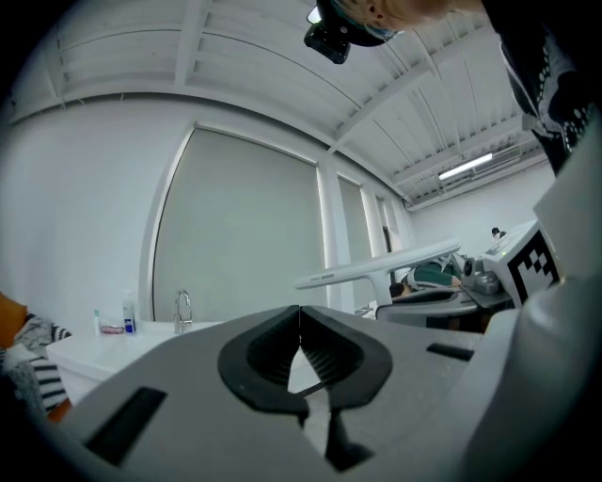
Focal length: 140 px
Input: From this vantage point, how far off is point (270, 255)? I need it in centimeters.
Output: 126.1 cm
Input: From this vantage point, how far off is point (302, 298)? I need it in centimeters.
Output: 132.1 cm
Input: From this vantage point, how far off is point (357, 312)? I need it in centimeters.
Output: 168.4 cm
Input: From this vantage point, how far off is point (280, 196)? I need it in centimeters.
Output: 149.5 cm
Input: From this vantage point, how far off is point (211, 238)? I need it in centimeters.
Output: 101.2 cm
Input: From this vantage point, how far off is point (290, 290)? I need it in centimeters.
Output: 127.6 cm
